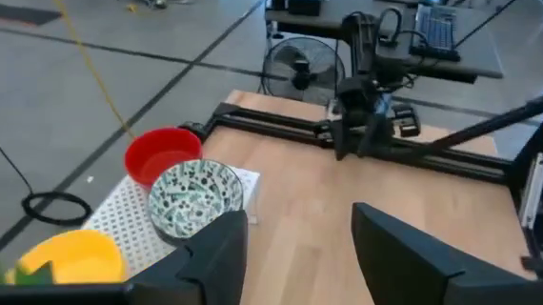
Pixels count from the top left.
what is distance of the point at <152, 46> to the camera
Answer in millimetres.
3082mm
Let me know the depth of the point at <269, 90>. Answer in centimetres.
212.2cm
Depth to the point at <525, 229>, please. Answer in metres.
0.611m
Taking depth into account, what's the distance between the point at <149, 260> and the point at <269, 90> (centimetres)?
181.5cm
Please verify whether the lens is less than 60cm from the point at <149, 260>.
yes
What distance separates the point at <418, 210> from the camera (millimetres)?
642mm
